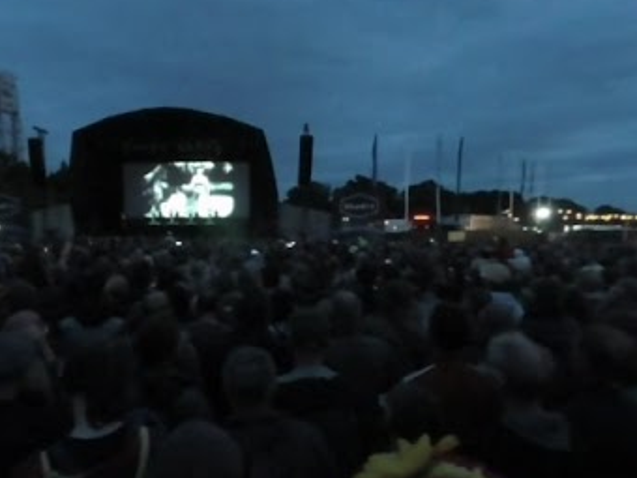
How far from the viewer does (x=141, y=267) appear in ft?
21.1

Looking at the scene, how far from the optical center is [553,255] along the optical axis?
12282 mm

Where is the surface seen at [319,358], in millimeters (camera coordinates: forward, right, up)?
(3313, 1, -587)

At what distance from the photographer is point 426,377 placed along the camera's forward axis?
3.10 m

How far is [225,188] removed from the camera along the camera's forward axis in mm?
17239

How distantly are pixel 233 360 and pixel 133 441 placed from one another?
0.49 metres

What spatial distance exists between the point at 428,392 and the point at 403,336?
7.83 feet

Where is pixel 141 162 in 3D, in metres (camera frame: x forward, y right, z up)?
(16.88, -4.46, 1.93)

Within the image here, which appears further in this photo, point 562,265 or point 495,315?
point 562,265

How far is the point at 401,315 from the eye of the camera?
16.7 feet

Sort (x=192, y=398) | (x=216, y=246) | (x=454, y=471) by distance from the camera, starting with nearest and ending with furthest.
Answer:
1. (x=454, y=471)
2. (x=192, y=398)
3. (x=216, y=246)

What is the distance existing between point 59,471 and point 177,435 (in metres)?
0.63

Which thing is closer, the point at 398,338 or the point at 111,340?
the point at 111,340

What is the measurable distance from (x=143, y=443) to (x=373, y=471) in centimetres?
83

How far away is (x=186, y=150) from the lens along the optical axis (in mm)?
16627

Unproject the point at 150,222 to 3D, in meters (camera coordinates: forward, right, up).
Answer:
(17.35, -4.36, 0.44)

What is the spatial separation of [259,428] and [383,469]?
0.89 metres

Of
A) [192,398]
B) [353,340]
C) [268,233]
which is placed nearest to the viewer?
[192,398]

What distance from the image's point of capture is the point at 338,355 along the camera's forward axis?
12.5 feet

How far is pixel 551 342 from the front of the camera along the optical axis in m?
4.45

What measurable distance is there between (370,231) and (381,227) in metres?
10.9

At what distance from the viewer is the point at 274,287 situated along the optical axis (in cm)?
655
